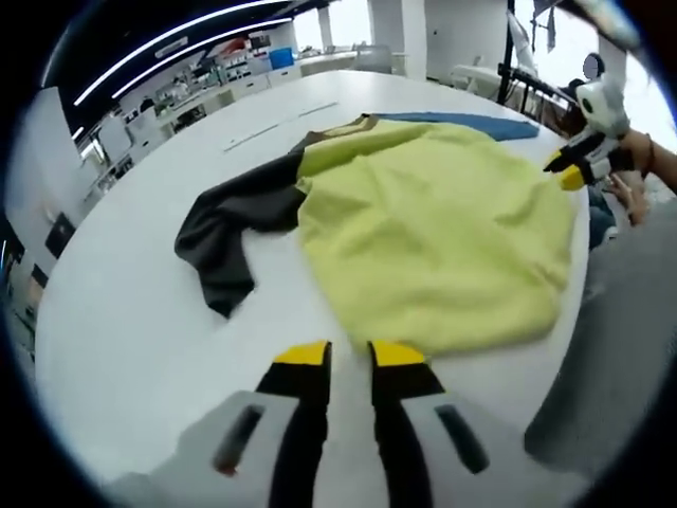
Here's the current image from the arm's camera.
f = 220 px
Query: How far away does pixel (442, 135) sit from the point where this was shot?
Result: 11.8in
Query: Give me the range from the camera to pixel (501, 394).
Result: 3.9in
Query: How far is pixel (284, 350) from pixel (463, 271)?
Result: 5.8in
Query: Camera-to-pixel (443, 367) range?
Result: 4.7in
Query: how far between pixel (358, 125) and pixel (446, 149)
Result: 6.3in
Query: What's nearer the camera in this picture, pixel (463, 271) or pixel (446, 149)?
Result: pixel (463, 271)
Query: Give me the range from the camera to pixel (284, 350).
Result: 5.5in
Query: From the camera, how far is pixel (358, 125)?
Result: 13.6in
